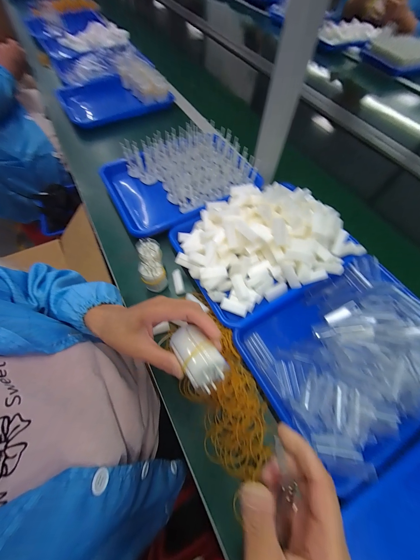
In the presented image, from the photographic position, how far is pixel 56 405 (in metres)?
0.212

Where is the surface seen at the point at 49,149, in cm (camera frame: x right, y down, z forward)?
(-67.1, -54.6, 88.6)

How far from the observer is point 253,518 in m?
0.136

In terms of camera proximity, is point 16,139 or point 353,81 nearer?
point 16,139

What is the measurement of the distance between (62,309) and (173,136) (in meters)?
0.450

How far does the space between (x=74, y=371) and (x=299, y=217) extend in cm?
40.6

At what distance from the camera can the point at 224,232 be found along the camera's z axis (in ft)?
1.280

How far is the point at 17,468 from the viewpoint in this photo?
172 mm

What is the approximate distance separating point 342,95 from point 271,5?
2.243ft

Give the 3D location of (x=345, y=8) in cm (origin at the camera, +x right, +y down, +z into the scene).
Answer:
(75.9, -151.6, 118.3)

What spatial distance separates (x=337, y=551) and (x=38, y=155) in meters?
1.295

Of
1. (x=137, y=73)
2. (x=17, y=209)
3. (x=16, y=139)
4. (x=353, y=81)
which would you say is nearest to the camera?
(x=137, y=73)

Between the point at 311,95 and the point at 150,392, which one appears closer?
the point at 150,392

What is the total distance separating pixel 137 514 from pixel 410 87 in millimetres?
1639

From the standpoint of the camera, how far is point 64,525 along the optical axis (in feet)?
0.588

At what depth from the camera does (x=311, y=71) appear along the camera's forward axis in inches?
41.41

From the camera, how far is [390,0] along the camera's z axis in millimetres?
1018

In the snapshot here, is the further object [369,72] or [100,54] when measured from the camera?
[369,72]

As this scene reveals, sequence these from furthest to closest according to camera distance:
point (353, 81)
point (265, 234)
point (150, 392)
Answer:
point (353, 81) > point (150, 392) > point (265, 234)

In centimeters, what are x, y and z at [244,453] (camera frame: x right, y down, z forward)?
(4.7, 24.0, 29.2)

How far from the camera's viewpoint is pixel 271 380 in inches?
12.79

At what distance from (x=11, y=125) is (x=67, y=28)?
0.531m

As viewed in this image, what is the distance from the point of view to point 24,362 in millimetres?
214
